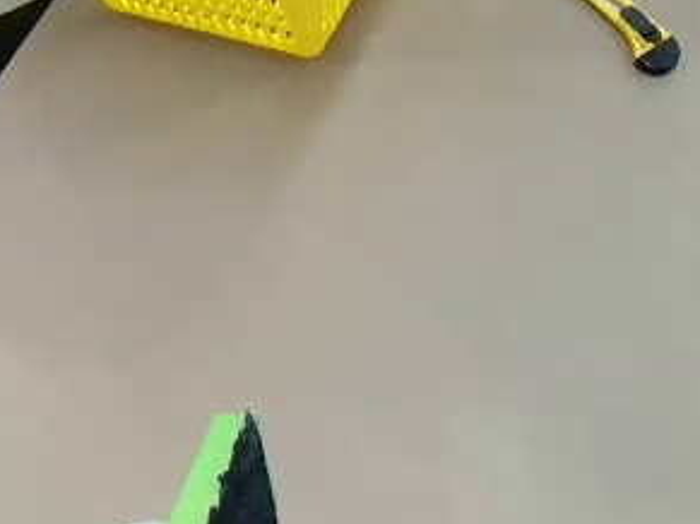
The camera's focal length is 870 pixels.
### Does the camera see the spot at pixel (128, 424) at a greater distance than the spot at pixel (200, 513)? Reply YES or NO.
YES

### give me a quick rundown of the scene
A plain beige-grey surface fills most of the view. Part of a yellow perforated basket is at the top left, and a yellow and black utility knife is at the top right. A green and black pointed piece, likely part of the gripper, pokes in from the bottom edge.

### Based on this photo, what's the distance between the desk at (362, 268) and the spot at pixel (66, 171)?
Just about 9.0 inches.

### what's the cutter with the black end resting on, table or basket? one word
Table

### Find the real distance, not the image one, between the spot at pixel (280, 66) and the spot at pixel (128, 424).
roughly 10.7 inches

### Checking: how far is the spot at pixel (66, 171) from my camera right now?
23.6 inches or so.

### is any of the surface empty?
Yes, most of the surface is bare.

